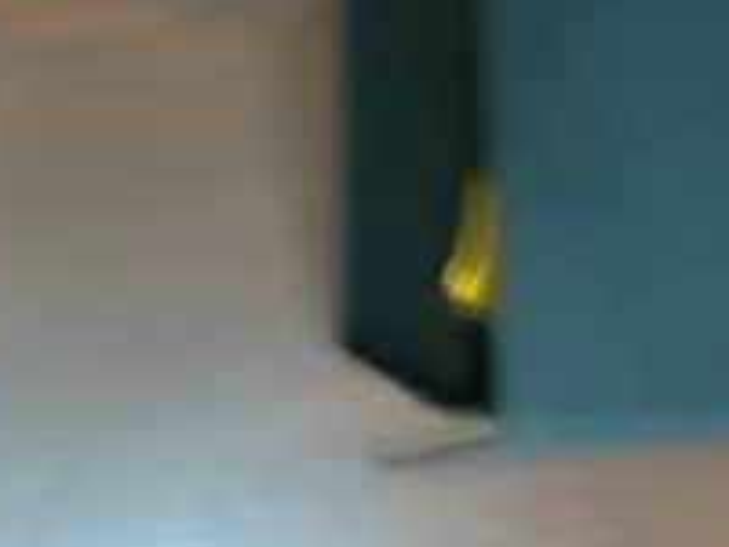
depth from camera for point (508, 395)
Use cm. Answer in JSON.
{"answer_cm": 21.7}

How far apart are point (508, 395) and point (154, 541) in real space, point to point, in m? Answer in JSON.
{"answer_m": 0.123}

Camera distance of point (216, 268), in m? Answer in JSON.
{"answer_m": 0.297}

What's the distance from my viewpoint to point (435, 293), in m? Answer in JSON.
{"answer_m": 0.244}

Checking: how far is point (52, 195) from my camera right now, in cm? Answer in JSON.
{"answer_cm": 28.4}

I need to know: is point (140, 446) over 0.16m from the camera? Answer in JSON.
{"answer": true}

